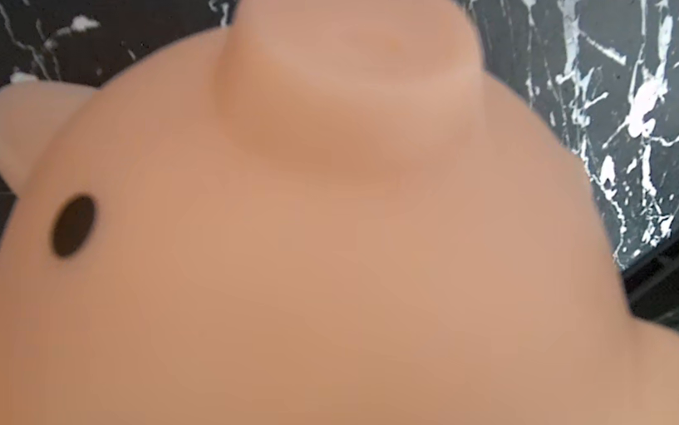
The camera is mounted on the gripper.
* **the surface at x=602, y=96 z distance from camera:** 21.3 cm
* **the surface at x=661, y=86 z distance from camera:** 23.0 cm
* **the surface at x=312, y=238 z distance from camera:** 6.1 cm
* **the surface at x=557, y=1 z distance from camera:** 18.6 cm
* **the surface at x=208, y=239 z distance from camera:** 6.1 cm
